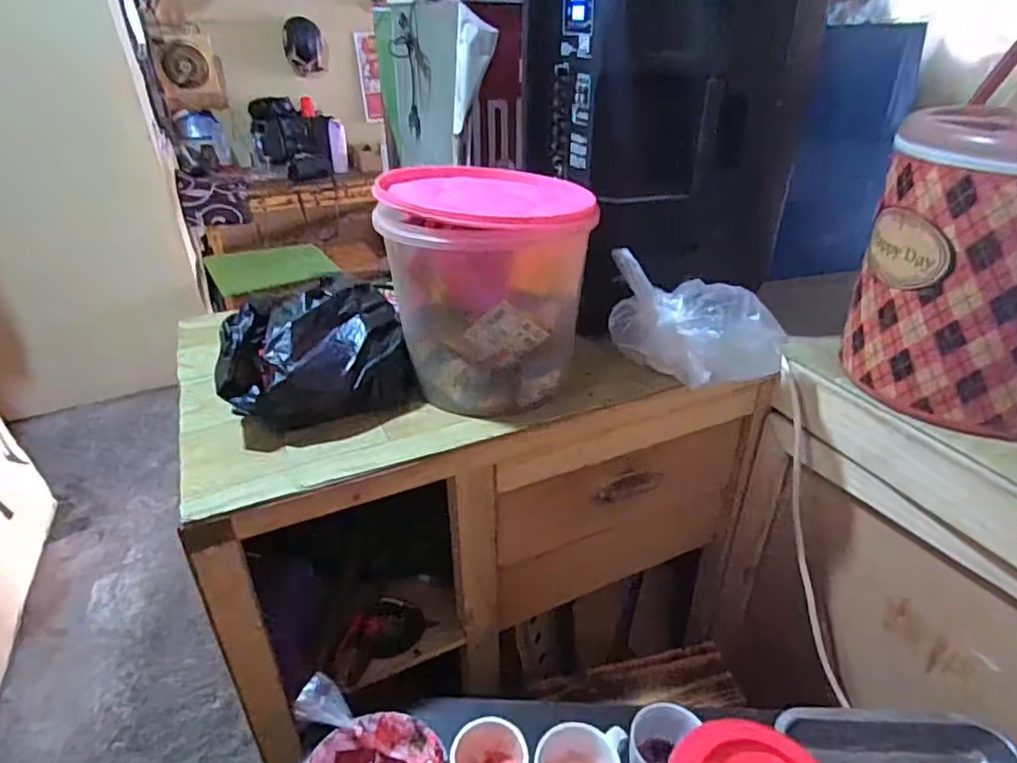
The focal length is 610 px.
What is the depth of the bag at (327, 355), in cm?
73.5
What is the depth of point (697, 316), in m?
0.71
